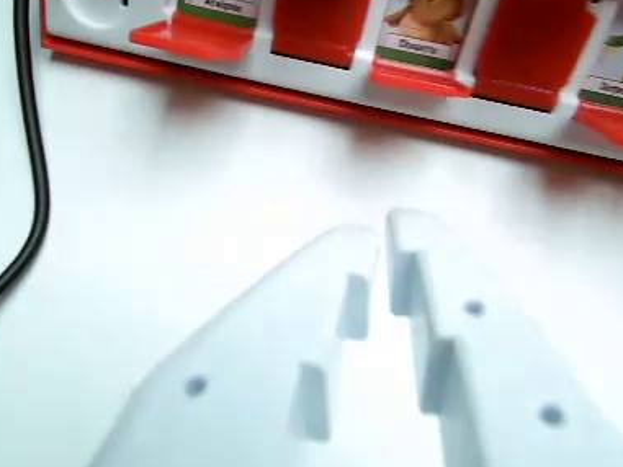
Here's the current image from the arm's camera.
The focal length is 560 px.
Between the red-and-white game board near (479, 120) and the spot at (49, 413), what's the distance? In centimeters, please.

15.0 cm

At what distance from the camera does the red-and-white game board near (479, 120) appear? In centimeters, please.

17.3 cm

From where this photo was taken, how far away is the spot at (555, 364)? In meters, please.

0.068 m

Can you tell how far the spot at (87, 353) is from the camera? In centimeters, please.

16.8 cm

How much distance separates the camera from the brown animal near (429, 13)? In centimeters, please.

16.4 cm

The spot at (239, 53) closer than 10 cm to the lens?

nope

